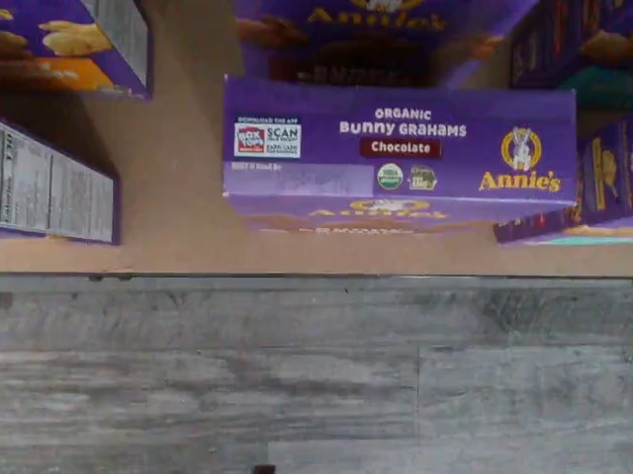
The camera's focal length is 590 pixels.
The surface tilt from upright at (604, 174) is 2 degrees.
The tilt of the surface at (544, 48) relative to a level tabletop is 90 degrees.
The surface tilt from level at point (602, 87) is 87 degrees.
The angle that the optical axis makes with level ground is 86 degrees.
